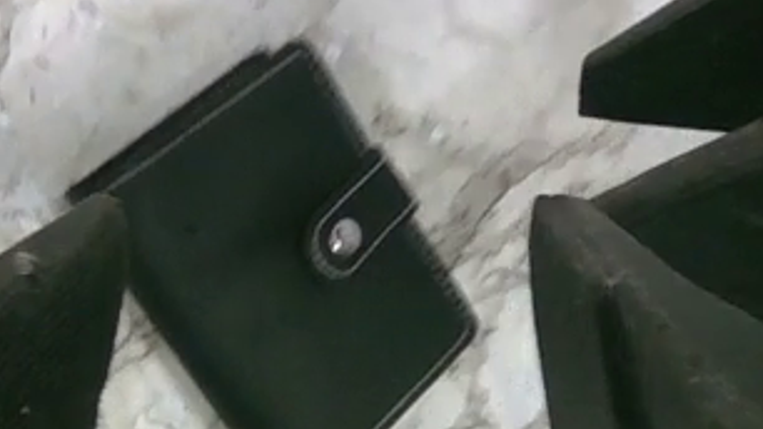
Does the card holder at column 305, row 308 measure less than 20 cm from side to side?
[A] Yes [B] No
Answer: [A]
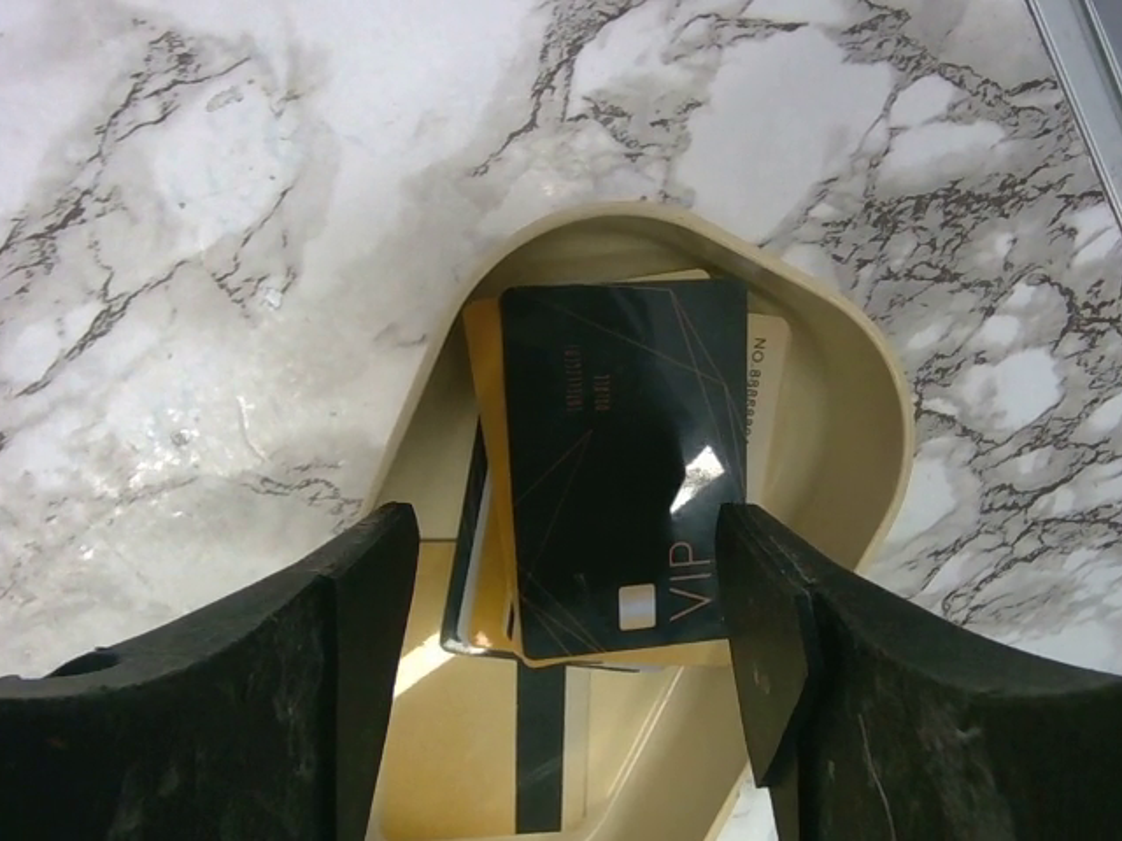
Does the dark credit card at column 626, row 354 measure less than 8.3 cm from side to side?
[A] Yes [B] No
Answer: [A]
